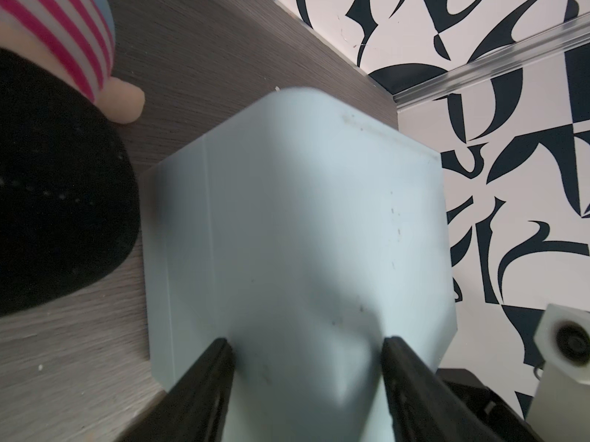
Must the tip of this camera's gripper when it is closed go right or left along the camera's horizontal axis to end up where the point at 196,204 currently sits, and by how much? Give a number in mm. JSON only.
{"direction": "left", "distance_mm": 46}

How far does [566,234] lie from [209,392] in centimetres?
65.9

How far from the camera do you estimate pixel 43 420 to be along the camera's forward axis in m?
0.146

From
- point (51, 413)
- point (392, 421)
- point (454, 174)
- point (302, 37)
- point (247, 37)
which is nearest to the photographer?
point (392, 421)

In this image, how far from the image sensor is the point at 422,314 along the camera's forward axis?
129 millimetres

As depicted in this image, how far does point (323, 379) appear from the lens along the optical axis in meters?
0.071

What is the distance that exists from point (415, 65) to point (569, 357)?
56.4cm

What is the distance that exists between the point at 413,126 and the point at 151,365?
0.697 meters

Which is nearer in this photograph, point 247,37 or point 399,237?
point 399,237

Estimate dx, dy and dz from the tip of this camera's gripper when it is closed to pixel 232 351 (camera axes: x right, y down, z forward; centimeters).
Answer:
(-2.7, 0.0, 0.2)

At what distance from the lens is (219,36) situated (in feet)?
0.813

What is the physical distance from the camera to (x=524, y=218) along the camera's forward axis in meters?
0.493

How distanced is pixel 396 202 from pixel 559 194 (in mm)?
577

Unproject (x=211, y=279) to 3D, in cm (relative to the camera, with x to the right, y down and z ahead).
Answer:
(-3.4, 2.2, 10.4)

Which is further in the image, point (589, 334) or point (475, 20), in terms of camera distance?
point (475, 20)

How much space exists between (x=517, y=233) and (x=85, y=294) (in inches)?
27.01

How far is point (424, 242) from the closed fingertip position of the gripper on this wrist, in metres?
0.092

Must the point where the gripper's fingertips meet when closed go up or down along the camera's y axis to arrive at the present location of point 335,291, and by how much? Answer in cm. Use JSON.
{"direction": "up", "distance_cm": 2.8}

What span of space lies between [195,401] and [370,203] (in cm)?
8.1

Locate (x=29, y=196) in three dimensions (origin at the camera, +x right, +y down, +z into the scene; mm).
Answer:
(-83, -7, 80)

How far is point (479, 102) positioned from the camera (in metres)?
0.535

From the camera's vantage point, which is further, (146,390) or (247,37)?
(247,37)

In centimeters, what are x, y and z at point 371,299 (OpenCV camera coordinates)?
(2.7, 2.6, 8.7)

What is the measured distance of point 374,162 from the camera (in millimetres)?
99

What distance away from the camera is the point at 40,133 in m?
0.084

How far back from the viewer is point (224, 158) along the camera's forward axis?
91 mm

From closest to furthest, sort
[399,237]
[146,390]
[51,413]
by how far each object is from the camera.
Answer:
[399,237], [51,413], [146,390]
